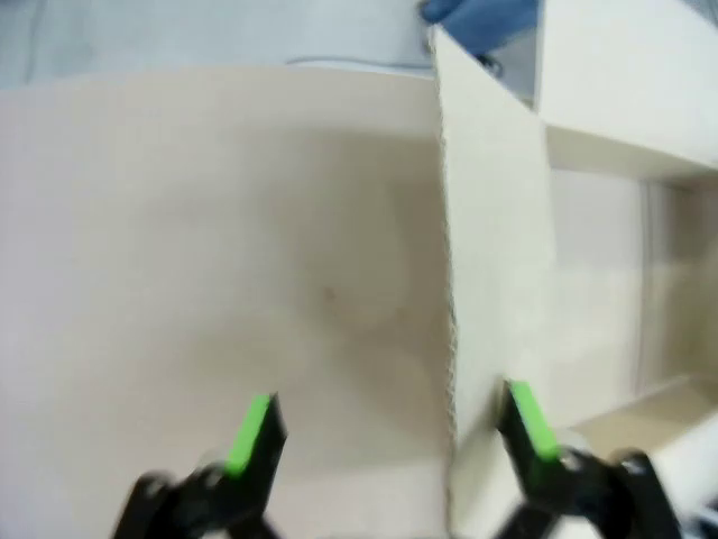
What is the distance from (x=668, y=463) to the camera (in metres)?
0.27

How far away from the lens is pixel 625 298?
14.13 inches

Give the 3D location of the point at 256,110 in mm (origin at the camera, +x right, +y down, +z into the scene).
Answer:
(-80, -130, 267)

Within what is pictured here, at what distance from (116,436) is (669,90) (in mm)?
498

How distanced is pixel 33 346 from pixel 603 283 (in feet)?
1.63

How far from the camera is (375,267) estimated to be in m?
0.29

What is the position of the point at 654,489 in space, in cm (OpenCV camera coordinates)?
(7.0, 4.9, 7.3)

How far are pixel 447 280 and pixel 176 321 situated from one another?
7.96 inches

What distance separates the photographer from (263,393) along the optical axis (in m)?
0.28

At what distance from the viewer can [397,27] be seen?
1159 mm

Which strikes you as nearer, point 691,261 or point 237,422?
point 237,422

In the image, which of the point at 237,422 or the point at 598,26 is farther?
the point at 237,422

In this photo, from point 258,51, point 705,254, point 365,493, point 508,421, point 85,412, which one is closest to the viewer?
point 508,421

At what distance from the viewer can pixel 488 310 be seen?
138mm

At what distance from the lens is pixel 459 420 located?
0.13 metres

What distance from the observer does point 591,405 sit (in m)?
0.36

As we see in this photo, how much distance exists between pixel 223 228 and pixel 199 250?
23 millimetres

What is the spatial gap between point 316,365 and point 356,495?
0.382 ft

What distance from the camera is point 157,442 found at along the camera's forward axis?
25.9 centimetres

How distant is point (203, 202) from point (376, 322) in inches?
5.96

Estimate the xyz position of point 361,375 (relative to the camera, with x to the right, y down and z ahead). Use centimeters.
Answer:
(-0.4, 6.4, 29.6)

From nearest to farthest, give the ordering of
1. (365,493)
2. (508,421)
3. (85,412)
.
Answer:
(508,421), (85,412), (365,493)

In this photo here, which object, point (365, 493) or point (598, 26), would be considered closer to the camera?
point (598, 26)
